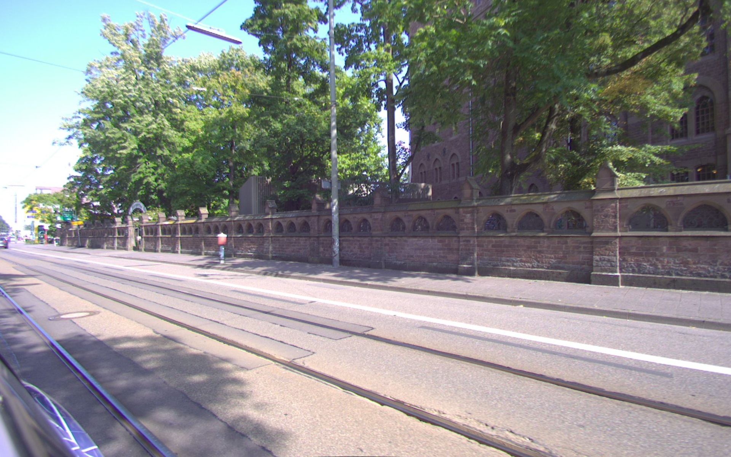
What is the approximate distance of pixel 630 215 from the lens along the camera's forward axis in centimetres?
869

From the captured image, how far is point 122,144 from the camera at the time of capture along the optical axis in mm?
31492

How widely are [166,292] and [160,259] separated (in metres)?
15.2

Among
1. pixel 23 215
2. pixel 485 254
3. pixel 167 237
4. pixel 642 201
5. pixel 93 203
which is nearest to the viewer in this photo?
pixel 642 201

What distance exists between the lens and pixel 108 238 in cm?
3644

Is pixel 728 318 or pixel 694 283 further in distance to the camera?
pixel 694 283

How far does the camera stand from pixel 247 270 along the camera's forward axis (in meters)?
15.2

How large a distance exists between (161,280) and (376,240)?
733 cm

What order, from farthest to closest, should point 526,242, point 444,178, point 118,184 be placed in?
point 118,184, point 444,178, point 526,242

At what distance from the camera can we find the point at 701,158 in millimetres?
19916

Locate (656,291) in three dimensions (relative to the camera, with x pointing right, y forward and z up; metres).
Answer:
(6.18, 7.89, -1.29)

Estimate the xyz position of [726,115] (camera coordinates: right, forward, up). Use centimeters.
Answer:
(1821, 1885, 538)

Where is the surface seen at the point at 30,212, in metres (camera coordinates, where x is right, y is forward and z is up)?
(-54.79, 63.22, 2.44)

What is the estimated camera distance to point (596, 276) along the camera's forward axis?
8.95 m

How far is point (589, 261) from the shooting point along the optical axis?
361 inches

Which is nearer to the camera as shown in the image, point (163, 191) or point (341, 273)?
point (341, 273)

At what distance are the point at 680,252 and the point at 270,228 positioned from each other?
15.1m

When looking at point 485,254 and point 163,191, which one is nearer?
point 485,254

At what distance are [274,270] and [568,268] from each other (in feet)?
32.9

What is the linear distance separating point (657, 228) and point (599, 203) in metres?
1.22

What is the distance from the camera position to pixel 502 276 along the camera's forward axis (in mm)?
10460

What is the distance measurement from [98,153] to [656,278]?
4248cm

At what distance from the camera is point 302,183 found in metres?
20.4
